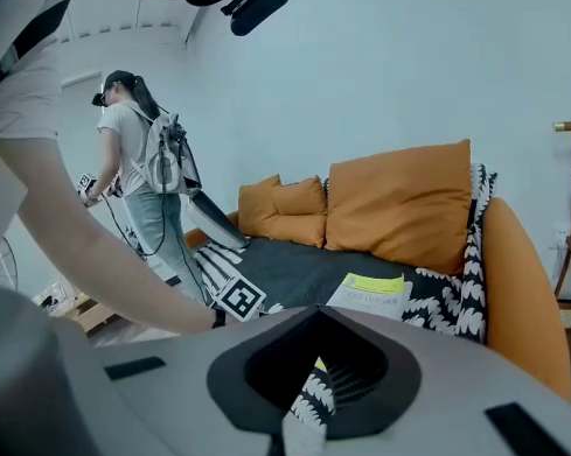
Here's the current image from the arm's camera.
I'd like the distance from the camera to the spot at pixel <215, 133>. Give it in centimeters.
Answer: Looks like 168.6 centimeters.
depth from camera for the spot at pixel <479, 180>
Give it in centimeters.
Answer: It's roughly 33.8 centimeters from the lens.
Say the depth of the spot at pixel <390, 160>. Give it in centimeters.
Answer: Around 47.4 centimeters.
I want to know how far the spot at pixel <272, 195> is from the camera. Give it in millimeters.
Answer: 1052 millimeters or so.
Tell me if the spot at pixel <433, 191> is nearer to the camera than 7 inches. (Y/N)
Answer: N
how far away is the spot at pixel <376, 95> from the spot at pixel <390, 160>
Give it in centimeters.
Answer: ~31.5 centimeters
